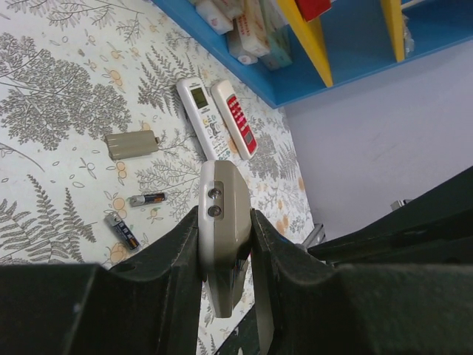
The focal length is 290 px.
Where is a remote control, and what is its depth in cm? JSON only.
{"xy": [229, 106], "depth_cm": 45.8}
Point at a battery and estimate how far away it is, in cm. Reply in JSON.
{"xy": [114, 220], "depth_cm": 24.8}
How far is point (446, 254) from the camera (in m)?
0.148
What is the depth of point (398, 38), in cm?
48.2
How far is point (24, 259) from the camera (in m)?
0.192
